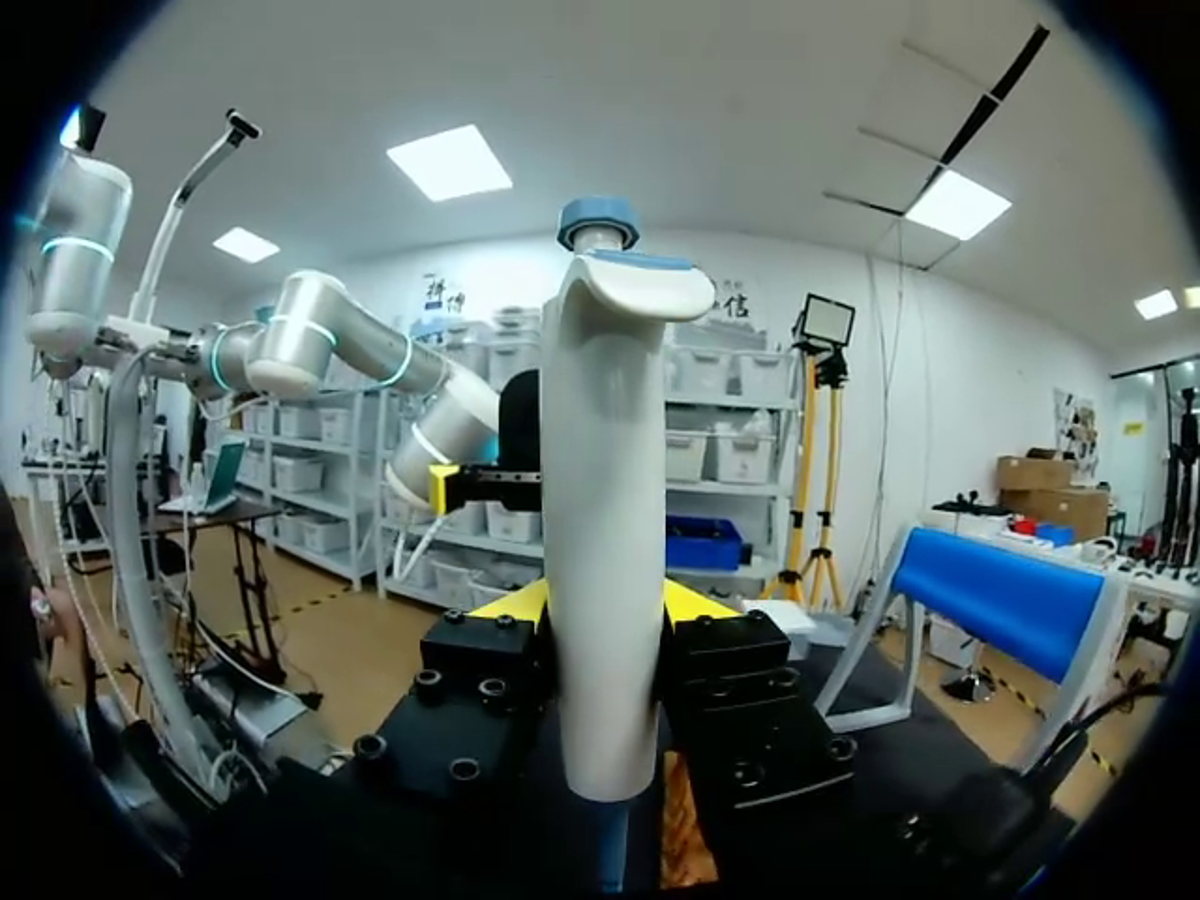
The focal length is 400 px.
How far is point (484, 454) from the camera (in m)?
0.45
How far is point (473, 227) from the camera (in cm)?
253.1
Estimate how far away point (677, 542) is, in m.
1.76
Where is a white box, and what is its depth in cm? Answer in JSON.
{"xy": [685, 445], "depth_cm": 178.0}
